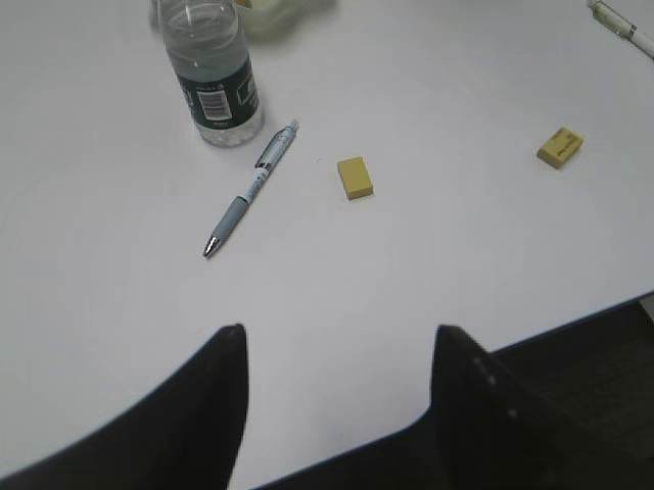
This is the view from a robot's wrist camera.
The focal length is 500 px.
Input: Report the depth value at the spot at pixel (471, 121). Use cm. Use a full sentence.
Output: The spot at pixel (471, 121) appears at a camera distance of 44.3 cm.
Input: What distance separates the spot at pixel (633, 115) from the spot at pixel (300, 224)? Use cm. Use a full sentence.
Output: The distance of the spot at pixel (633, 115) from the spot at pixel (300, 224) is about 30.3 cm.
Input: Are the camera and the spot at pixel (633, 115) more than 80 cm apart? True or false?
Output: false
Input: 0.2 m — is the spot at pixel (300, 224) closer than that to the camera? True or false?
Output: false
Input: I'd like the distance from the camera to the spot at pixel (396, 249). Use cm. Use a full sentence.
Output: From the viewpoint of this photo, the spot at pixel (396, 249) is 38.1 cm away.
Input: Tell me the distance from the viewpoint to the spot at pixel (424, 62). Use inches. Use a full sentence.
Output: The distance from the camera to the spot at pixel (424, 62) is 19.0 in.
